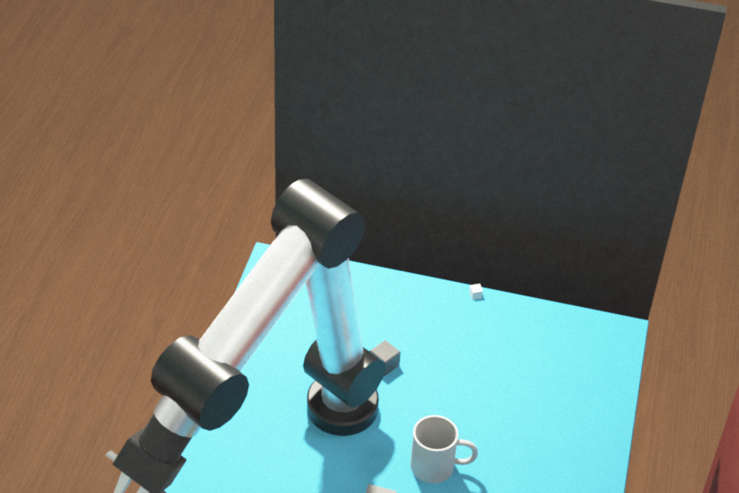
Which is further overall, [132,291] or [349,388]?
[132,291]

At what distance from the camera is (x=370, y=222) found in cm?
295.6

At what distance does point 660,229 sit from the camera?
2788 millimetres

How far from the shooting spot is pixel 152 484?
82.51 inches

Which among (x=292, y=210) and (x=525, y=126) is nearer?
(x=292, y=210)

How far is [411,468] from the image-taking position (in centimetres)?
245.5

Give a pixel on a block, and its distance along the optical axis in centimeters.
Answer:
(476, 291), 273.6 centimeters

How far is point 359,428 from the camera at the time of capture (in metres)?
2.497

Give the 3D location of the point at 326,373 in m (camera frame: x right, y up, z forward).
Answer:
(-0.071, -0.212, 2.432)

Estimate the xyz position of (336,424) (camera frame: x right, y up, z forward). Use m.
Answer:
(-0.057, -0.302, 2.480)

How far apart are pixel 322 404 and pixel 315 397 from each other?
1.9cm

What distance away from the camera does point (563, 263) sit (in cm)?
290.8

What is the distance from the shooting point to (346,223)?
2120mm

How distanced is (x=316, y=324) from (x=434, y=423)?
0.920 ft

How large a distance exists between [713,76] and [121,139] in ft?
6.190

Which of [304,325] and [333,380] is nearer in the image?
[333,380]

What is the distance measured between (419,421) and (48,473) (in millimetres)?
1374

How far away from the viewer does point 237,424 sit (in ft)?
8.240
